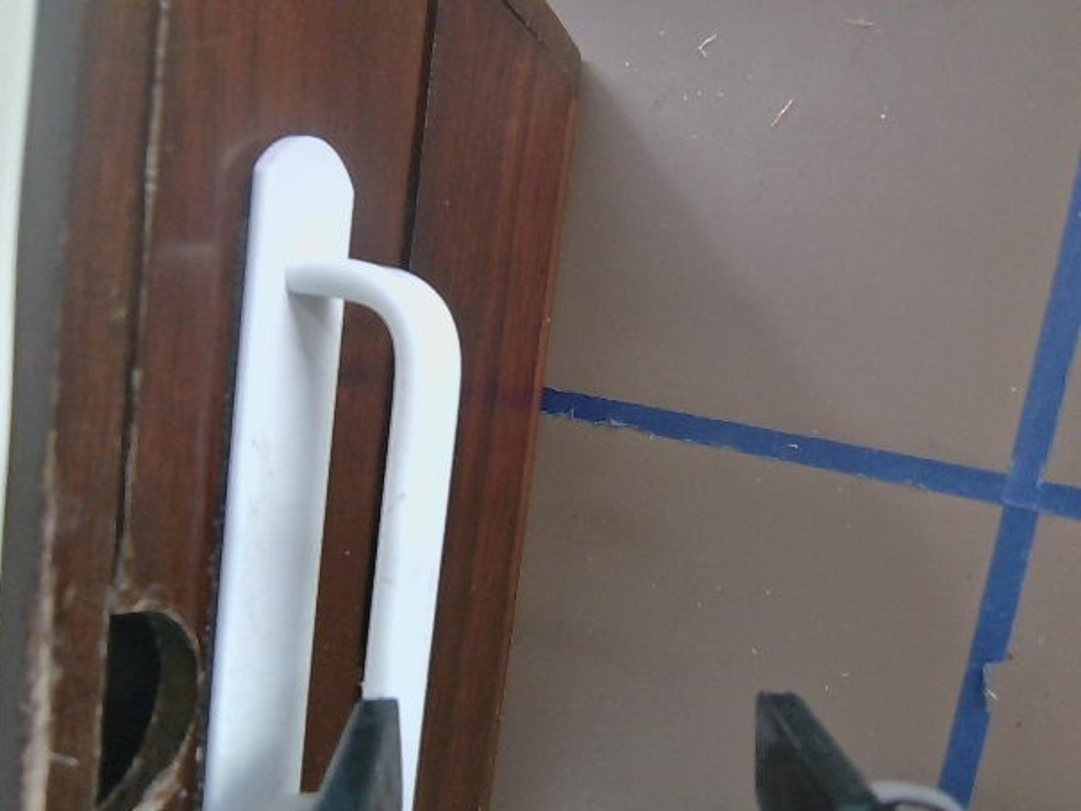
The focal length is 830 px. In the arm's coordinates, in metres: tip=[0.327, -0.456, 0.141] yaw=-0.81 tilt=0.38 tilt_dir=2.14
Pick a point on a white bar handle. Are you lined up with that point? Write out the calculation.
White bar handle: at (301, 272)
Where the gripper would land: (694, 585)
Error right in the image ≈ -0.042 m
Error up in the image ≈ 0.088 m
Image right, in the arm's axes = (cos(yaw), sin(yaw)) = (cos(-0.81), sin(-0.81)) = (0.689, -0.724)
Image up, in the arm's axes = (-sin(yaw), cos(yaw)) = (0.724, 0.689)
Move = error right × image right + error up × image up = -0.042 × (0.689, -0.724) + 0.088 × (0.724, 0.689) = (0.035, 0.091) m
New position = tip + move = (0.327, -0.456) + (0.035, 0.091) = (0.362, -0.365) m
Distance to move = √(0.035² + 0.091²) = 0.097 m
Lined up (within 0.02 m)? 0.097 ≥ 0.02, so no
